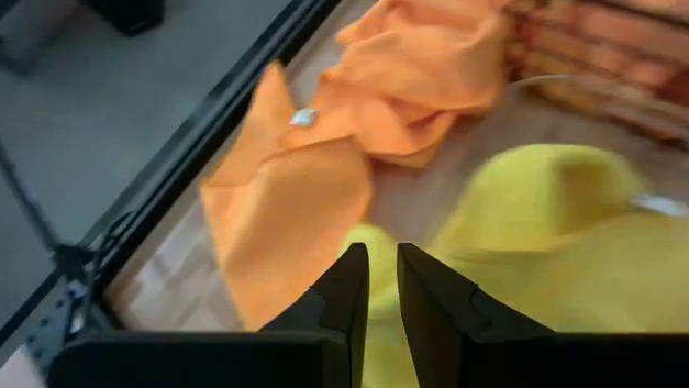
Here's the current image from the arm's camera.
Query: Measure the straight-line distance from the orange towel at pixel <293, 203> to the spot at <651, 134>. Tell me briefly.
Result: About 27.8 cm, straight-line.
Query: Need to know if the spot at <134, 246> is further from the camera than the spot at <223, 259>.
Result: Yes.
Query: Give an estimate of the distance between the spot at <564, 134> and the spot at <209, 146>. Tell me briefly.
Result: Around 33.6 cm, point to point.
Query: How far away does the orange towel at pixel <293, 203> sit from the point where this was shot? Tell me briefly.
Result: About 29.0 cm from the camera.
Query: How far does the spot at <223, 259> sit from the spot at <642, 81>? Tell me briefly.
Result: My estimate is 34.4 cm.
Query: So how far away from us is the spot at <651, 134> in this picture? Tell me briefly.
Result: The depth is 26.1 cm.
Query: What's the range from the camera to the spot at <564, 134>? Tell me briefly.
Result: 28.4 cm, roughly.
